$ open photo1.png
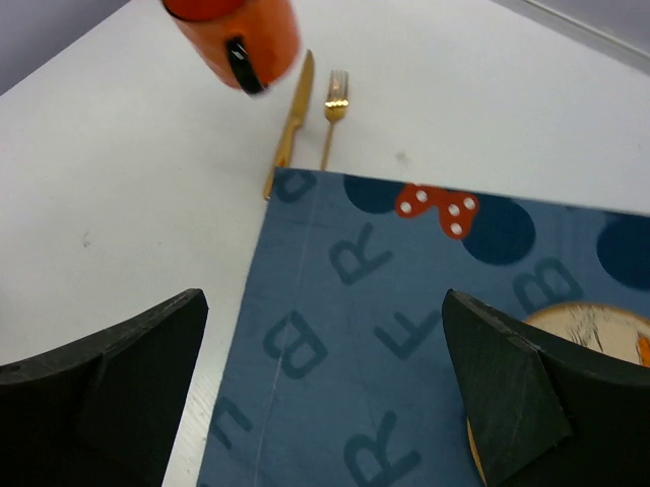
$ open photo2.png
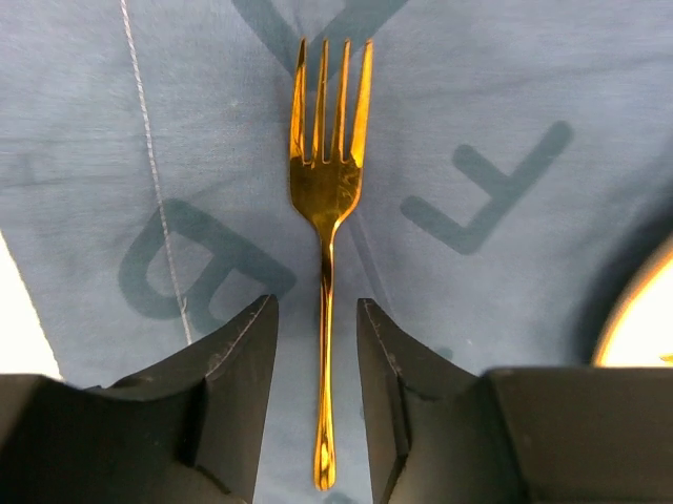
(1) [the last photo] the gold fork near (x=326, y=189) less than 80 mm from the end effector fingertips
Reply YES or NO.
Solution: YES
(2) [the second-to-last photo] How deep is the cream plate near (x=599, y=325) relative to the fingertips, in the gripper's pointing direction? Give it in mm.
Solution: 84
